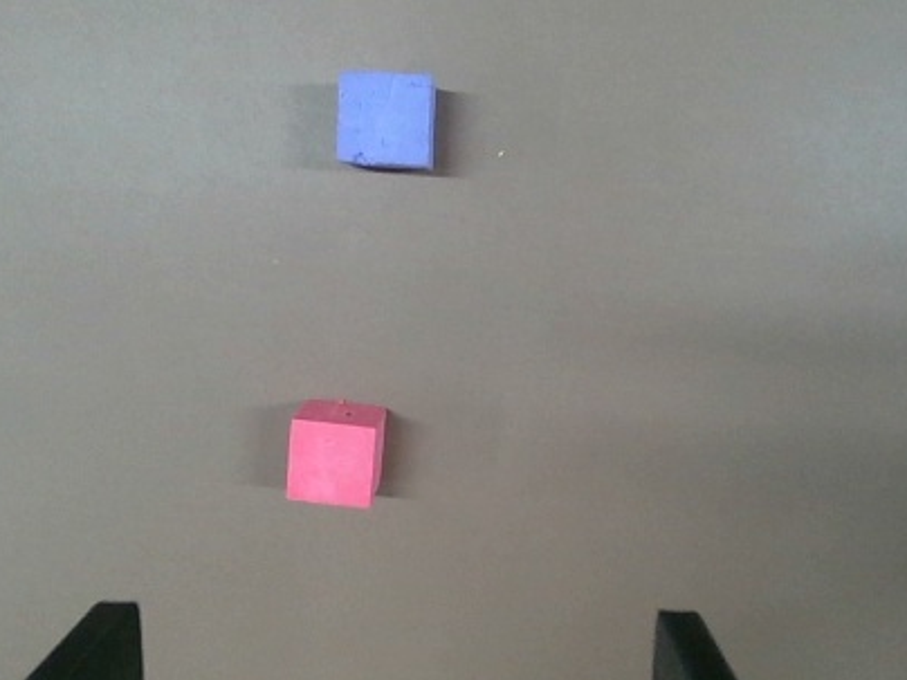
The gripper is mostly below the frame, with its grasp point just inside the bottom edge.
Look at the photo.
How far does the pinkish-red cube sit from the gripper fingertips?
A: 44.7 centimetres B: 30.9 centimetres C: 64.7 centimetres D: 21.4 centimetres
A
